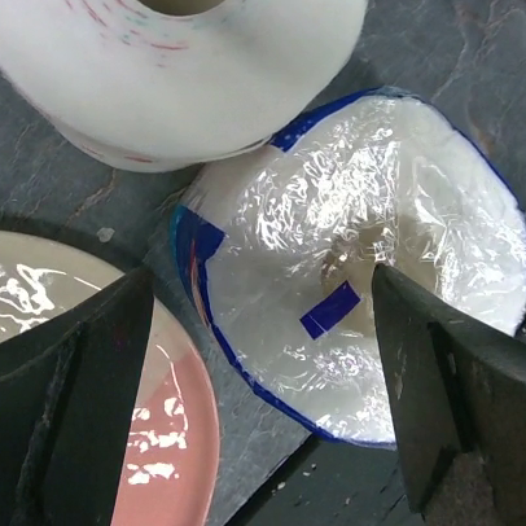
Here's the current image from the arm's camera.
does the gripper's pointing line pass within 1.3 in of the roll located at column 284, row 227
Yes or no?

yes

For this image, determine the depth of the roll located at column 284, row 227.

The camera is 5.6 in from the roll located at column 284, row 227.

